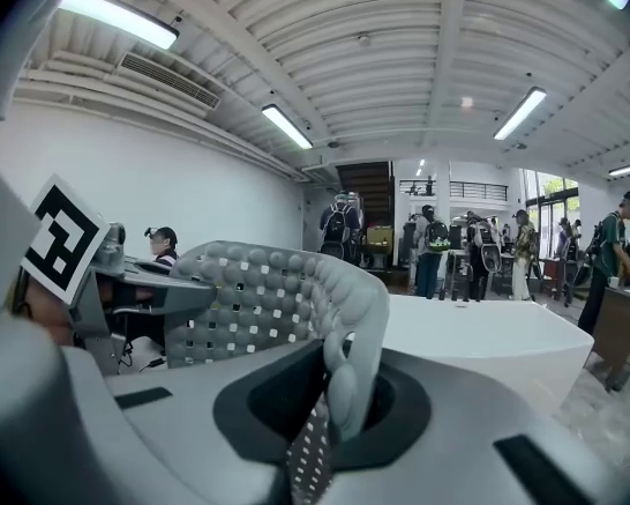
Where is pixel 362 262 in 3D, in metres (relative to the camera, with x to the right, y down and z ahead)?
(0.979, 0.215, 3.491)

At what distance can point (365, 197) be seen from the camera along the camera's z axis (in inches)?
171.06

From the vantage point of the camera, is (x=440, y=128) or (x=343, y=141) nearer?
(x=440, y=128)

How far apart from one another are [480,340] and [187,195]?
334.4 cm

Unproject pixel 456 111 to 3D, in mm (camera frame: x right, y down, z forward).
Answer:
(1989, -2037, 1627)

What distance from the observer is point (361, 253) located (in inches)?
134.21

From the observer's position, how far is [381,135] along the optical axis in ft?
8.96

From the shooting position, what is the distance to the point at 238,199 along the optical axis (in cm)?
304.5

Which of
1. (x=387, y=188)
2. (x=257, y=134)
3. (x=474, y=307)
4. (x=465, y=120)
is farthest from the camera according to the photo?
(x=387, y=188)

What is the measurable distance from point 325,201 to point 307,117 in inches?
119.62

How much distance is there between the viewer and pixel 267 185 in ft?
12.08

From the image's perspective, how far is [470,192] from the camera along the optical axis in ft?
18.35

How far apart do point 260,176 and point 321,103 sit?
1983mm

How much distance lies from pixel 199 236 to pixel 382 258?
11.077ft

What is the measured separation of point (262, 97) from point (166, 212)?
1.95m

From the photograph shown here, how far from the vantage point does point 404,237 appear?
343.1 centimetres

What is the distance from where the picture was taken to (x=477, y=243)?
2.17 m

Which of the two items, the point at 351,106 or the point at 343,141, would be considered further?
the point at 343,141

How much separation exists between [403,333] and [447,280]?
286.3 centimetres

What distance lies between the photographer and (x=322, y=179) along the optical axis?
4.58 m

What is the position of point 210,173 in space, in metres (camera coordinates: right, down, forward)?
(-1.681, -1.242, 2.454)

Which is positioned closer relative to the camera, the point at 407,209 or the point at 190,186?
the point at 190,186

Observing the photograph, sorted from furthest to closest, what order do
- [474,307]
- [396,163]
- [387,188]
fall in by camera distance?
[387,188], [396,163], [474,307]
